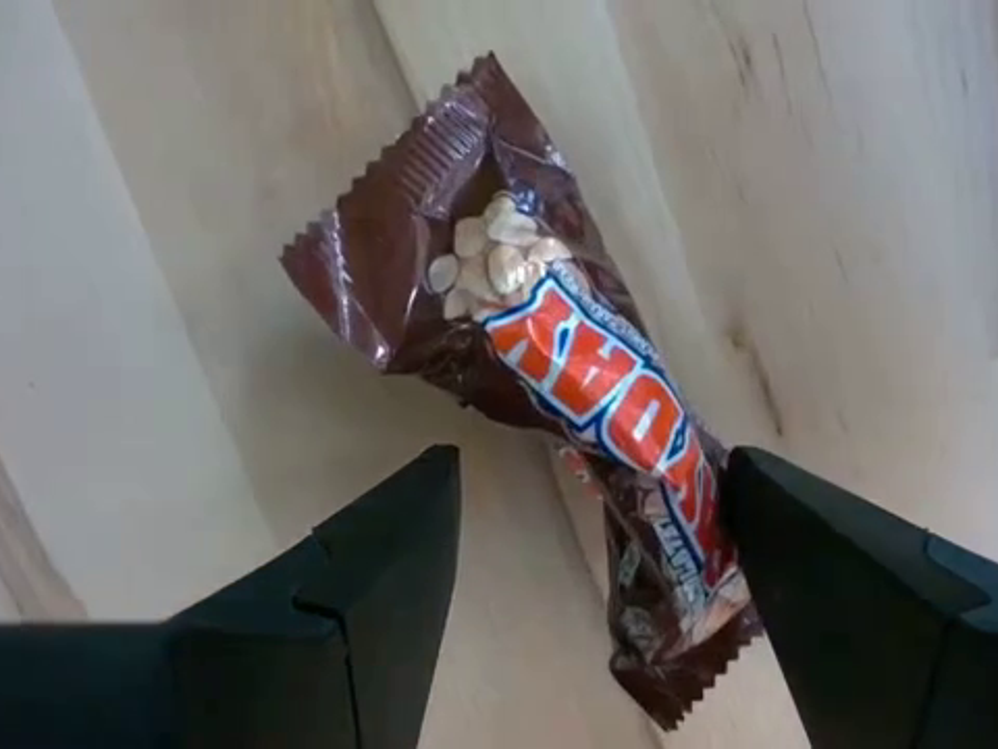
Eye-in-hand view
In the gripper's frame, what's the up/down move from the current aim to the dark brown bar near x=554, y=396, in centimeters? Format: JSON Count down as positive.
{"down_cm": -1.9}
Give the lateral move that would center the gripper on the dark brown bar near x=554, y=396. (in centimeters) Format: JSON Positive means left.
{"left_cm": 1.0}
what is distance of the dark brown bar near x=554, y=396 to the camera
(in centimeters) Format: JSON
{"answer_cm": 9.4}
